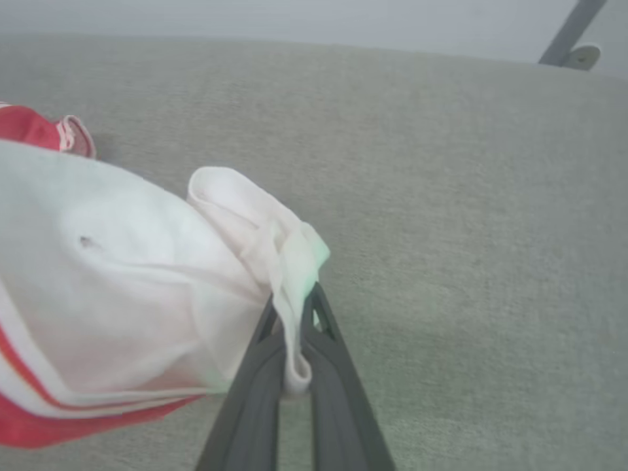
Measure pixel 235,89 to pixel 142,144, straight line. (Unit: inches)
3.4
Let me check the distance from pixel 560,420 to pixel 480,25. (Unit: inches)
17.5
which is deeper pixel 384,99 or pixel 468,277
pixel 384,99
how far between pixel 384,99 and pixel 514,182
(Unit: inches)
4.4
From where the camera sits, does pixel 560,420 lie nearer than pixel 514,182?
yes
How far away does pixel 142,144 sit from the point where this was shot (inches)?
8.9
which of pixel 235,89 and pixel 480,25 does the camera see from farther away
pixel 480,25
